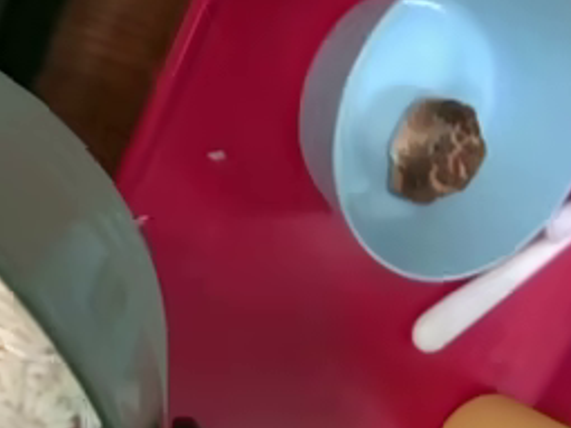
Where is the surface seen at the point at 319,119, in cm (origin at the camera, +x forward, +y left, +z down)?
(28.2, -1.2, -3.6)

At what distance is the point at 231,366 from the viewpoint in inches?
12.50

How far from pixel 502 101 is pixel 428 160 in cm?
4.8

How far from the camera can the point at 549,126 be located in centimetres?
31.8

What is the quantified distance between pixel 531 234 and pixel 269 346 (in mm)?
118

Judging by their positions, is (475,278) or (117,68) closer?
(117,68)

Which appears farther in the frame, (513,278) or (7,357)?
(513,278)

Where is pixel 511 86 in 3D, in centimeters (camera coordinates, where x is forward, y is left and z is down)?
(31.9, -9.2, -5.3)

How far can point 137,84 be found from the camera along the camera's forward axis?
26.0 cm

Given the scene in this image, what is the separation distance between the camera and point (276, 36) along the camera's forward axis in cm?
27.8

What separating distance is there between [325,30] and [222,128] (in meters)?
0.056

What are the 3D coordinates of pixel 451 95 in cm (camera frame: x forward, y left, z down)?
(31.5, -6.7, -4.9)

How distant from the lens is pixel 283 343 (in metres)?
0.327

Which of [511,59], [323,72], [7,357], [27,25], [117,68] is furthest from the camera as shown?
[511,59]

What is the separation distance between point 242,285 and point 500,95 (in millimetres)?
135

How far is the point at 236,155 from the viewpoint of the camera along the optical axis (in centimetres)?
28.5

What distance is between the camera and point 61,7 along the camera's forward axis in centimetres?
20.1

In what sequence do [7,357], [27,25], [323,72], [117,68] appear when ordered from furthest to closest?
[323,72] > [117,68] > [27,25] > [7,357]

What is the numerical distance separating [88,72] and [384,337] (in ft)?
0.622

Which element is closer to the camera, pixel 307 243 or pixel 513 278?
pixel 307 243

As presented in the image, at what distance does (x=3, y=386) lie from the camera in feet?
0.371

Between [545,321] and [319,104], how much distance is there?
199 mm

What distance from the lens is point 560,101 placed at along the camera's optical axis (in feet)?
1.026
